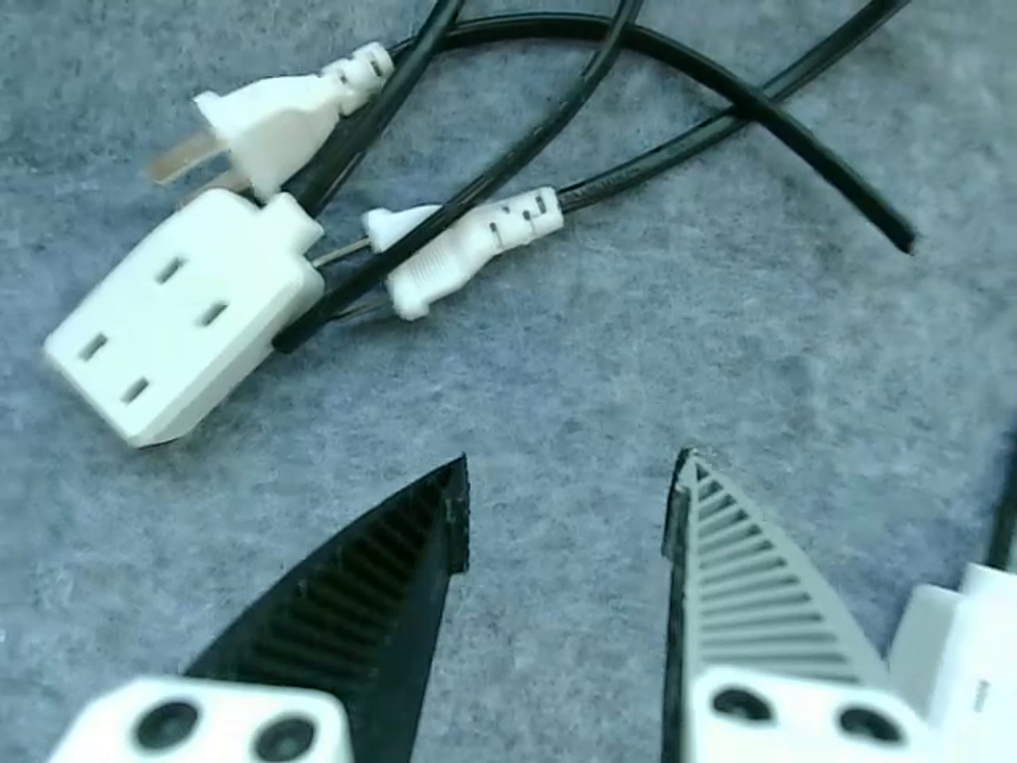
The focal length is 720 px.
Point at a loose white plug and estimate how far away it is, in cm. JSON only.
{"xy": [278, 120], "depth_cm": 15.1}
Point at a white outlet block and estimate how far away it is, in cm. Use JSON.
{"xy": [183, 312], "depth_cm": 14.9}
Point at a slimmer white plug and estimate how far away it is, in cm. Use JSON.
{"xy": [460, 245], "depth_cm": 15.5}
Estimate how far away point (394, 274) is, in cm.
15.4
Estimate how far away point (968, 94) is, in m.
0.165
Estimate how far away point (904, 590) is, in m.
0.168
